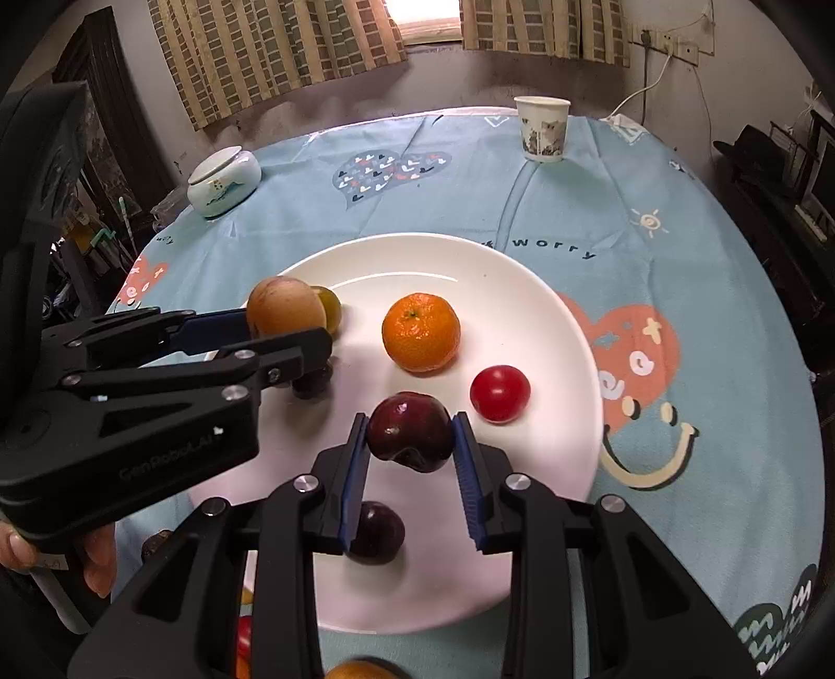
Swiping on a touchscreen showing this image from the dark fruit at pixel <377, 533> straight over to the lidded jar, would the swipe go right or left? left
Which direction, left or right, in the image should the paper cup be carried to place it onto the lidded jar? left
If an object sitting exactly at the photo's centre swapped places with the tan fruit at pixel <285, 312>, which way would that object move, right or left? left
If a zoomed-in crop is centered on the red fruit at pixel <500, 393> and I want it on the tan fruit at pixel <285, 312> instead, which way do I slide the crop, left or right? left
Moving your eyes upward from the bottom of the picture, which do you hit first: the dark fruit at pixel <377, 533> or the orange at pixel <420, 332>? the dark fruit
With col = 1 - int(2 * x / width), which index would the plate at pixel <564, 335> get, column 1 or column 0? column 0
